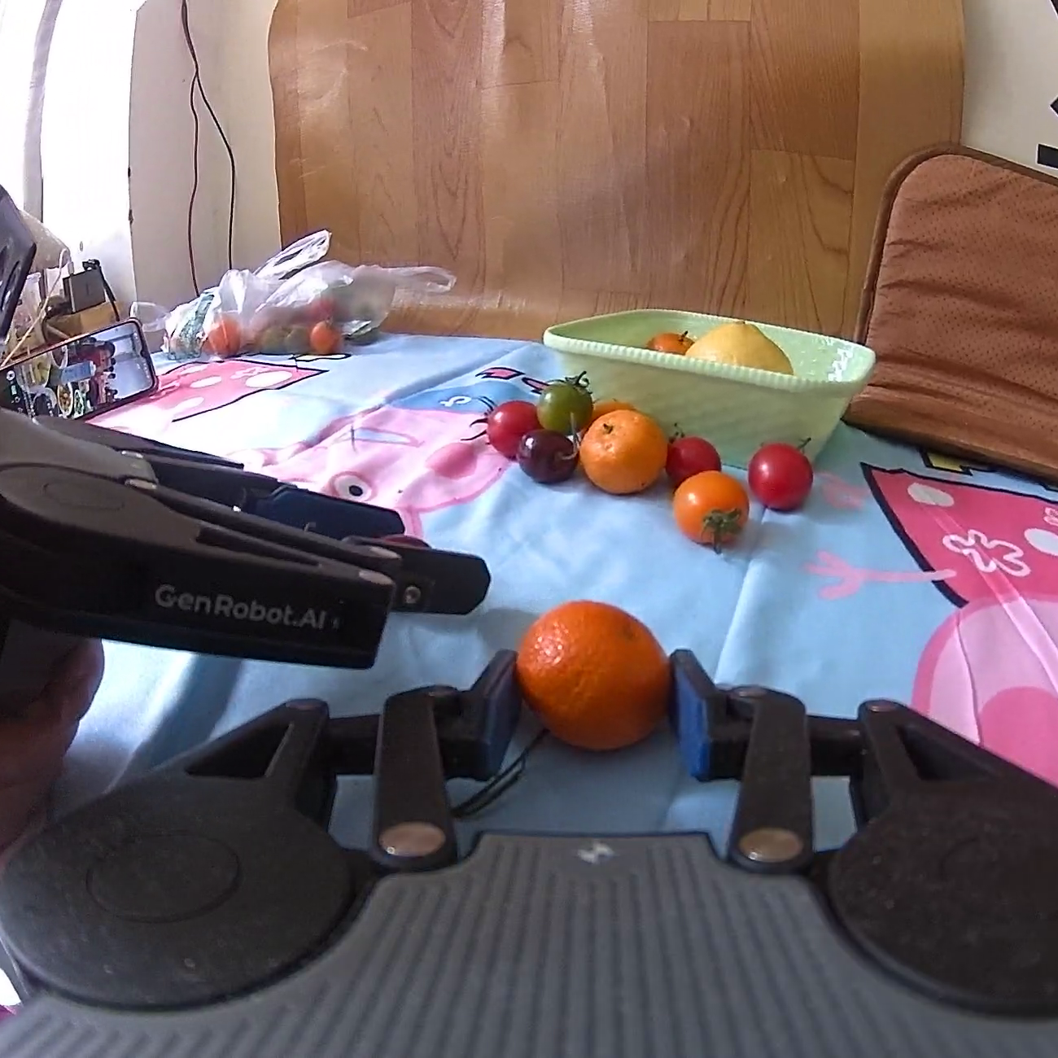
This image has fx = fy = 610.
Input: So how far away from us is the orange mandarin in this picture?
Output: 0.118 m
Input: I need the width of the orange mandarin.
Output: 0.030 m
